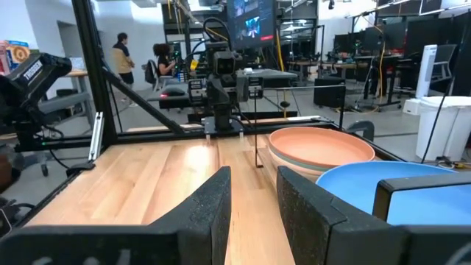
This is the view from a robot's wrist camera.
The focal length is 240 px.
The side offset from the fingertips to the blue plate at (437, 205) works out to 23.3 cm right.
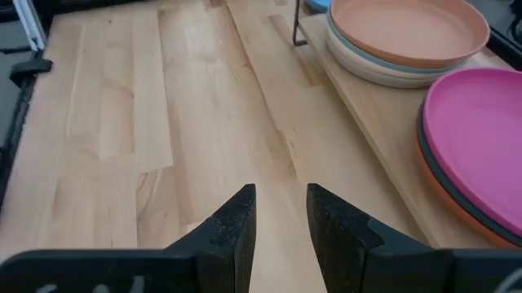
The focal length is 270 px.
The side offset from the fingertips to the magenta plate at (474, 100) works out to 21.7 cm right.
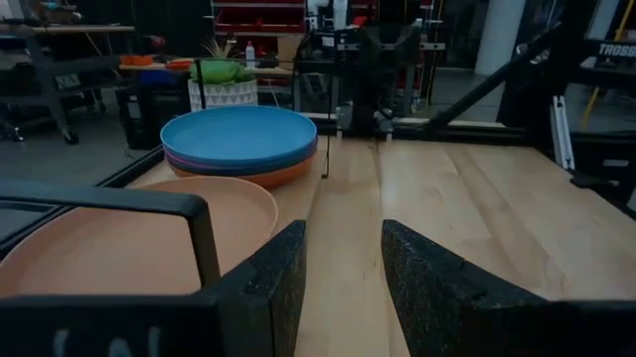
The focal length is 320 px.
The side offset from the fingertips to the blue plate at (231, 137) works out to 13.9 cm left.
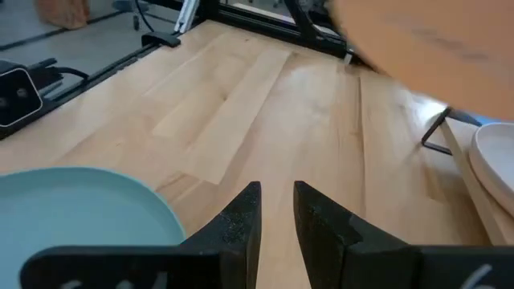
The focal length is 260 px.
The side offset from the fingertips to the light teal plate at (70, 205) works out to 15.1 cm left.
